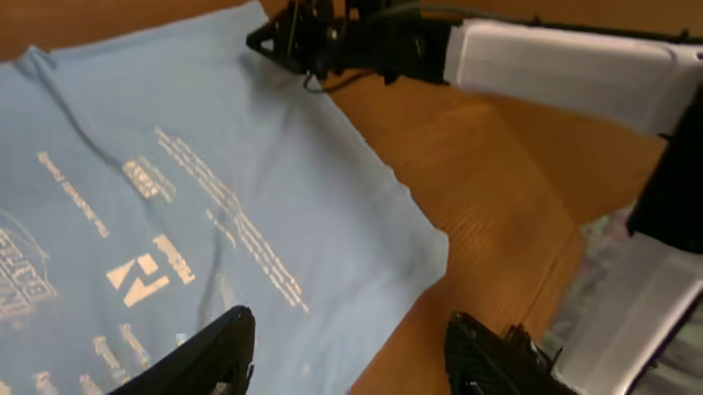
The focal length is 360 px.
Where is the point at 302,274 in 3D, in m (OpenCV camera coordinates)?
(-0.061, 0.091, 0.426)

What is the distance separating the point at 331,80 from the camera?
1.938 feet

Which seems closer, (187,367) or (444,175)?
(187,367)

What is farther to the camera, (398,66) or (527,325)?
(527,325)

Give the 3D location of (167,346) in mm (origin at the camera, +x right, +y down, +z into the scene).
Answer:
(-172, 136, 328)

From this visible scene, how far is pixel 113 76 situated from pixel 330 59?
0.811 feet

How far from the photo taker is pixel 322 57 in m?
0.420

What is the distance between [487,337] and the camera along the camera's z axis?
75mm

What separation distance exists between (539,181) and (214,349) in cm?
88.5

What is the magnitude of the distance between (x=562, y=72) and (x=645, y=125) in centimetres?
6.8

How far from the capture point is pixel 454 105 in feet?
2.493

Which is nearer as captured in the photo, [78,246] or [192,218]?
[78,246]

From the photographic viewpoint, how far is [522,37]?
28.4 cm

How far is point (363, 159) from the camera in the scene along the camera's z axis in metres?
0.556

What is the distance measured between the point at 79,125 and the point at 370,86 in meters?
0.436

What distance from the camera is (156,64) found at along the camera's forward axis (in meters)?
0.436

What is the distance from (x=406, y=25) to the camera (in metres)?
0.340

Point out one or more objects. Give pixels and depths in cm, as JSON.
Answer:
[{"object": "shirt", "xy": [220, 165], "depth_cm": 42.7}]
